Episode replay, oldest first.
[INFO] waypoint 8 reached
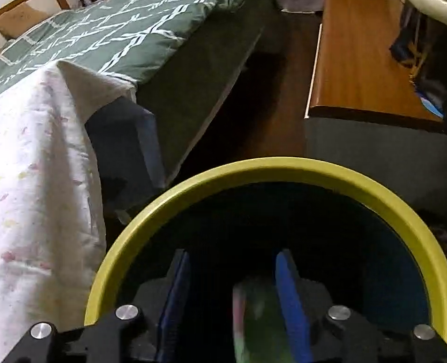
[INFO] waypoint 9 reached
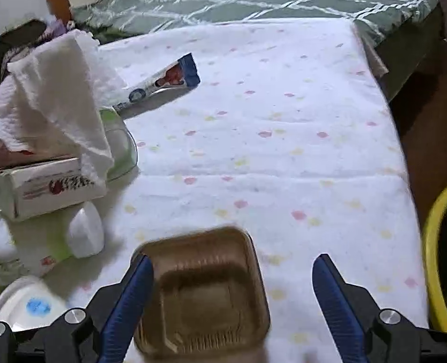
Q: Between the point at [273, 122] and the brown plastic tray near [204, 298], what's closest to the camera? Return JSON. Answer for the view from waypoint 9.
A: {"value": "brown plastic tray near [204, 298]"}
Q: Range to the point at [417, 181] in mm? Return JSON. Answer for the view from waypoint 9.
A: {"value_mm": 1099}
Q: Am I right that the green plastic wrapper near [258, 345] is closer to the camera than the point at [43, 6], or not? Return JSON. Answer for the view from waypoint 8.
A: {"value": true}
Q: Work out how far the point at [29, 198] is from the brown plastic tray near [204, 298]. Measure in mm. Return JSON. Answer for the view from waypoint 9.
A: {"value_mm": 125}
